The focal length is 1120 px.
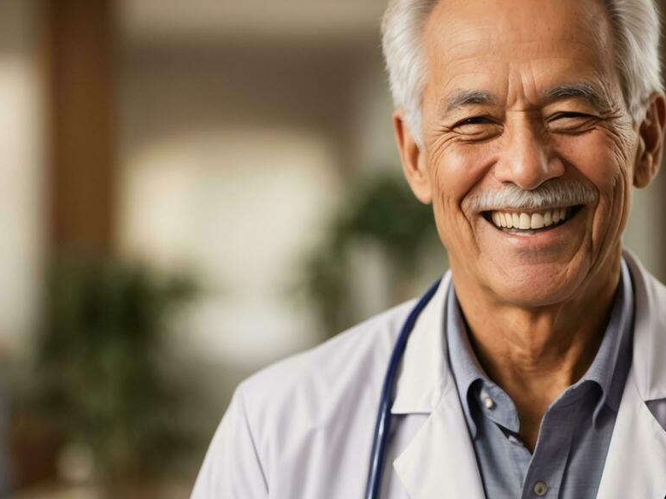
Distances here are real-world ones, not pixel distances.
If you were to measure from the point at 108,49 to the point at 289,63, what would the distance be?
0.97 meters

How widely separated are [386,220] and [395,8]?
3789mm

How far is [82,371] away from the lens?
5019mm

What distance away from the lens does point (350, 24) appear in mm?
5984

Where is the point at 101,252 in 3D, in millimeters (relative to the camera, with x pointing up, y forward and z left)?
(-16, 5699, 1181)

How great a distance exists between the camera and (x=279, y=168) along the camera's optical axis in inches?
235

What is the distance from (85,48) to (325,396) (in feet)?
15.1

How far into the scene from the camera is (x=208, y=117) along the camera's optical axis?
6.01 m

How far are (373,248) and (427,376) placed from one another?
13.5ft

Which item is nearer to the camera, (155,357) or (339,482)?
(339,482)

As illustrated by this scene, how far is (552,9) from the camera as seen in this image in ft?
4.43

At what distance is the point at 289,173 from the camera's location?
5.98 metres

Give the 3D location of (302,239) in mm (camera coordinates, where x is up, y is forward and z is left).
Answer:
(51, 5935, 163)

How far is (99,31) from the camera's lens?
572cm

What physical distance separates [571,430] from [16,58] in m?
4.91

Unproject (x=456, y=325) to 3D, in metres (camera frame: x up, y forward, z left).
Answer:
(-0.10, 1.49, -0.17)

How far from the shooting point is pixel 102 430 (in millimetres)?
3562

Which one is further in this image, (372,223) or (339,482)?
(372,223)

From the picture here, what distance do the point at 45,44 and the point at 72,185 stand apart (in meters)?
0.73

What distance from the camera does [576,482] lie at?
136 centimetres

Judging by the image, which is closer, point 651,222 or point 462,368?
point 462,368

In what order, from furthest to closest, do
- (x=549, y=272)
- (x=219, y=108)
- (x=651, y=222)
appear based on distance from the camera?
(x=219, y=108), (x=651, y=222), (x=549, y=272)

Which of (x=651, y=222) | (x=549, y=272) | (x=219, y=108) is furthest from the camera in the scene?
(x=219, y=108)
